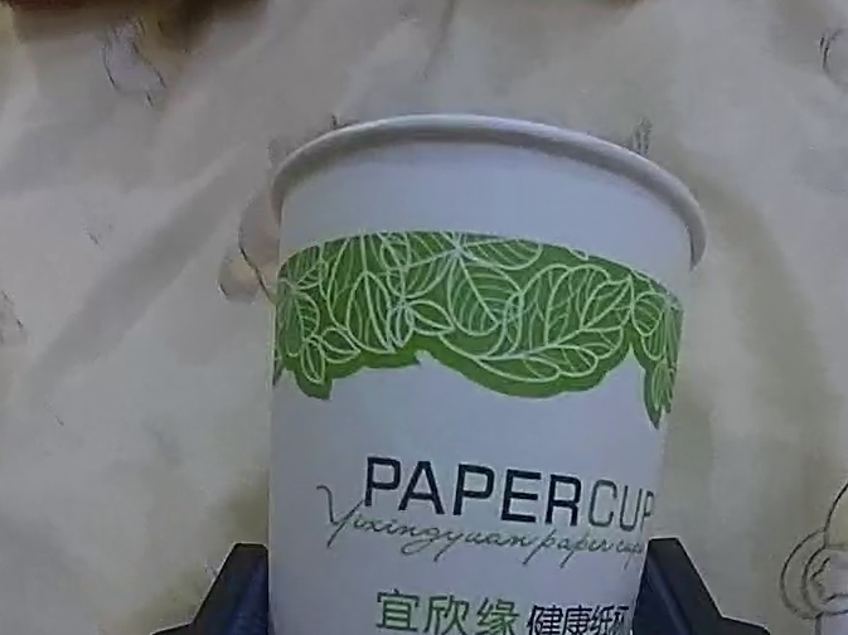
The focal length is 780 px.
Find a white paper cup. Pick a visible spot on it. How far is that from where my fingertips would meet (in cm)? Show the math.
Where the fingertips would meet: at (462, 576), depth: about 12.9 cm
White paper cup: at (476, 445), depth: about 9.2 cm
Forward = object depth - fingertip depth = 9.2 - 12.9 = -3.7 cm
Right of the fingertips: about 0.1 cm
Down from the fingertips: about -2.7 cm
Total distance = sqrt(forward^2 + right^2 + down^2) = sqrt((-3.7)^2 + 0.1^2 + (-2.7)^2) = 4.6 cm
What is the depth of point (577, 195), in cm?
9.6
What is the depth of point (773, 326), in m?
0.163
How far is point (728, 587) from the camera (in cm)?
13.8
